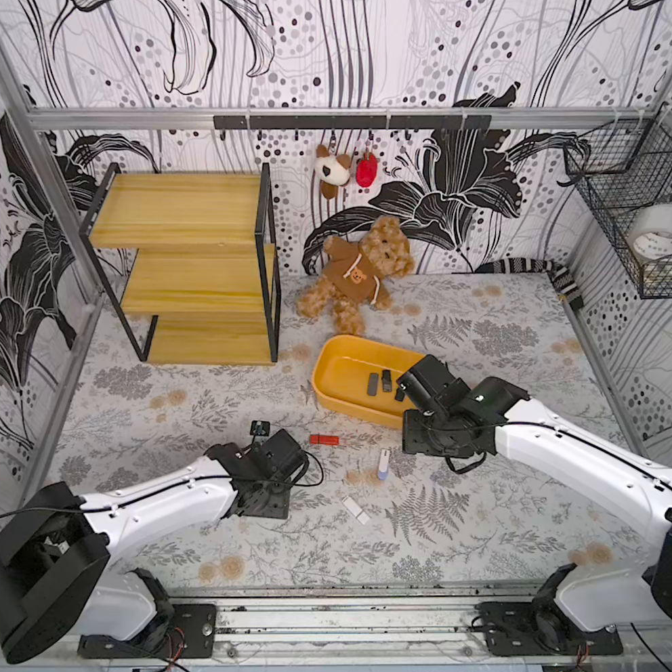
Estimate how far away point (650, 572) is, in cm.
48.6
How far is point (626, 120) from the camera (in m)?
0.94
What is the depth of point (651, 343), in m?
0.99
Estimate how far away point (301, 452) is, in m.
0.70
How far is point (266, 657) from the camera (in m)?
0.73
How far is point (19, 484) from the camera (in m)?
0.96
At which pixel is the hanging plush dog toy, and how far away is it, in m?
(334, 171), 0.963 m
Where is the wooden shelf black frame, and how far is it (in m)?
(189, 265), 1.023 m
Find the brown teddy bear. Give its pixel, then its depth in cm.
(359, 274), 112.2 cm
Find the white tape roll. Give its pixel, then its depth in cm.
(655, 232), 79.4 cm
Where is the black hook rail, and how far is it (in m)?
(219, 121), 0.921 m
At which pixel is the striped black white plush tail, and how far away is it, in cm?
(557, 271), 123.4 cm
